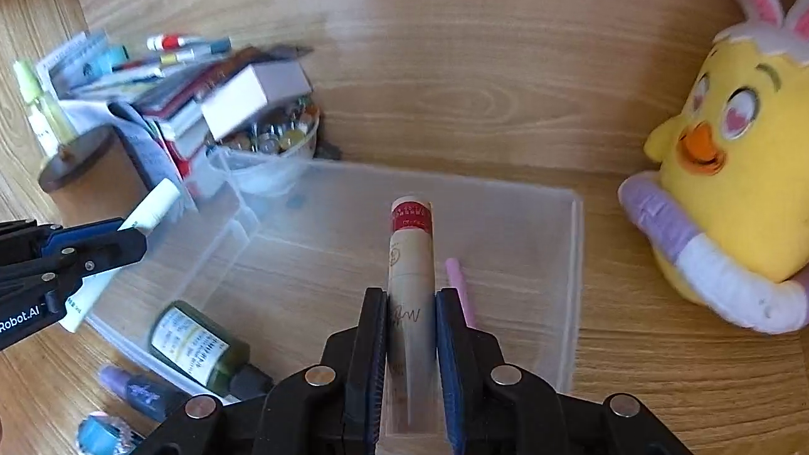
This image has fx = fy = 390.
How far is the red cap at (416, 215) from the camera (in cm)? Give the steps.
True span ~ 1.5 cm
Opposite edges: (391, 215), (431, 215)
Span in pixels = 431 - 391 = 40 px
Depth = focal length * true span / span in pixels = 390 * 1.5 / 40 = 14.6 cm
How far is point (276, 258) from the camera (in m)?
0.281
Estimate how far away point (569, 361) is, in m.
0.128
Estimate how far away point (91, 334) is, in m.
0.237
